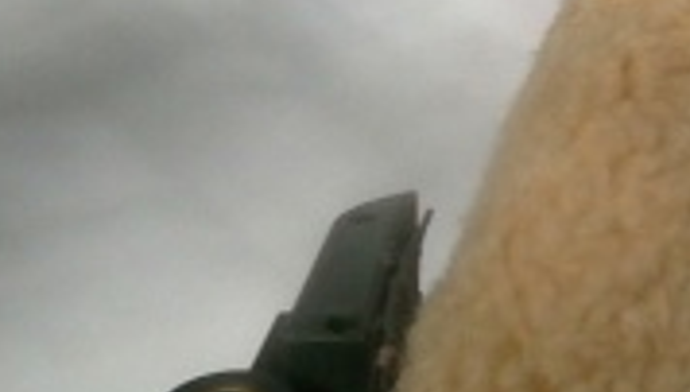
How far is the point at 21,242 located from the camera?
9.72 inches

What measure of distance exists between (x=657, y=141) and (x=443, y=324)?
2.4 cm

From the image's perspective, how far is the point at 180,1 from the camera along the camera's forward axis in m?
0.280

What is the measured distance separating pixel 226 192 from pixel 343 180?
0.032 meters

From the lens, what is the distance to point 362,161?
229 mm

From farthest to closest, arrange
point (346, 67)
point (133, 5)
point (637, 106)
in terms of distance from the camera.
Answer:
1. point (133, 5)
2. point (346, 67)
3. point (637, 106)

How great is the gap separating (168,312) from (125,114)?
0.069m

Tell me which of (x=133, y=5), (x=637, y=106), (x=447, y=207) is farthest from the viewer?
(x=133, y=5)

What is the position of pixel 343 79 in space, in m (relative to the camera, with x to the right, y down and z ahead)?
(0.000, -0.033, 0.246)

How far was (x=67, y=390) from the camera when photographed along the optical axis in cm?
21.8

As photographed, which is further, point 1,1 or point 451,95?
point 1,1

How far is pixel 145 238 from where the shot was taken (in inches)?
9.28

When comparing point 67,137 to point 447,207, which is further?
point 67,137

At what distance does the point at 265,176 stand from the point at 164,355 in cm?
5.4

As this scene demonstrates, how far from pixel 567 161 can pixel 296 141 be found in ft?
0.563

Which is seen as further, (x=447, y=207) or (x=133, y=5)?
(x=133, y=5)

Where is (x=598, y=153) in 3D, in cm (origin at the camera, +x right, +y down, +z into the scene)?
(2.1, -0.4, 6.9)

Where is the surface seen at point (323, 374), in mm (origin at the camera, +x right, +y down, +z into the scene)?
(-2, 16, 75)

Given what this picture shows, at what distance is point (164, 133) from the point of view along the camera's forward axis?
0.831ft

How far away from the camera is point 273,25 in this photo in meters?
0.264

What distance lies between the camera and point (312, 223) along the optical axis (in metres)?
0.223

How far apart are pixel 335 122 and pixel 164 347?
0.245 ft

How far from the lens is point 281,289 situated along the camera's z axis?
0.216m
